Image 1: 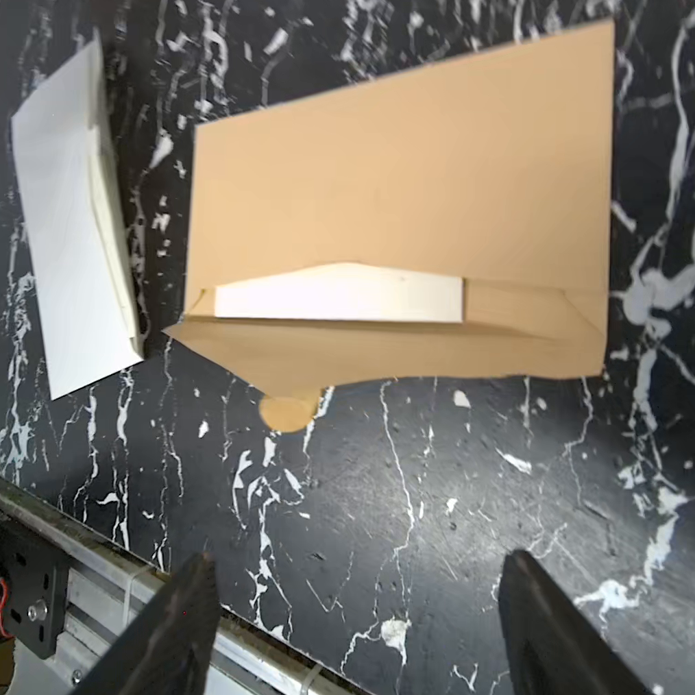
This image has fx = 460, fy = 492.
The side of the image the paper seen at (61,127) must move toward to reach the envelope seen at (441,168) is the right.
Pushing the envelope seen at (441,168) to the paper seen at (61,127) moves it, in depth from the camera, farther
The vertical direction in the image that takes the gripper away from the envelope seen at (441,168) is down.
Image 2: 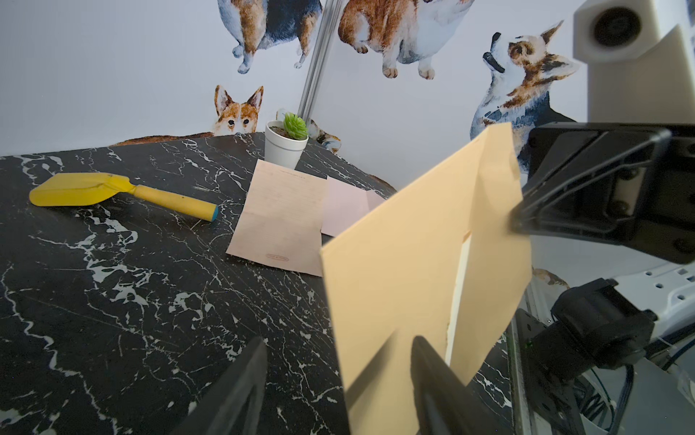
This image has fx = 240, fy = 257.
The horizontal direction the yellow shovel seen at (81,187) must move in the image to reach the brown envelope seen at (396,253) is right.
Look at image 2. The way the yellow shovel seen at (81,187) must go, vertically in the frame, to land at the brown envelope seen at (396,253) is down.
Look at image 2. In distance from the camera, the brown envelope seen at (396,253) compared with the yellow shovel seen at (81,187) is closer.
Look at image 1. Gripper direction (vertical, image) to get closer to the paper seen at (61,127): up.
